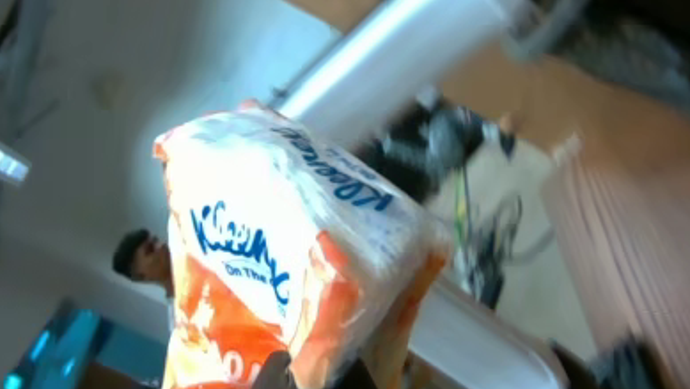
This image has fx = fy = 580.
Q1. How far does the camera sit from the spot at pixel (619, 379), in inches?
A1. 24.9 inches

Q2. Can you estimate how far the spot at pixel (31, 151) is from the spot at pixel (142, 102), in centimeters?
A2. 119.5 centimeters

